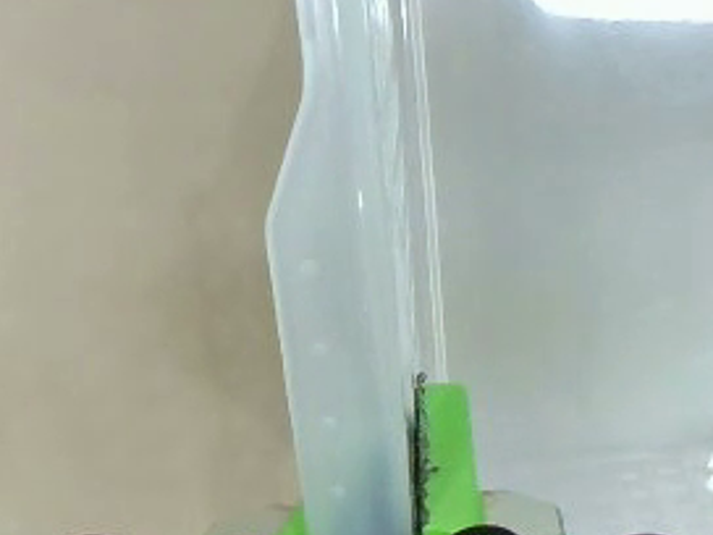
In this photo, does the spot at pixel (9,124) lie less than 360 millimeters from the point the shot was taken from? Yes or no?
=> yes
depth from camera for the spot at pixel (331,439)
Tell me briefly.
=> Looks like 116 millimeters.
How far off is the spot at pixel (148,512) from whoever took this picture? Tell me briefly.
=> 227 millimeters from the camera.
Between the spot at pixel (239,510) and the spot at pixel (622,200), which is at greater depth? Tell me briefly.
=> My answer is the spot at pixel (239,510).
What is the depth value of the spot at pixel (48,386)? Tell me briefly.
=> 214 millimeters.
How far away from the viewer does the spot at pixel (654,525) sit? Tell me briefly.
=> Roughly 218 millimeters from the viewpoint.
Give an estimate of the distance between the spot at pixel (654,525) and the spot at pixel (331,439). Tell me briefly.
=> That's roughly 133 millimeters.
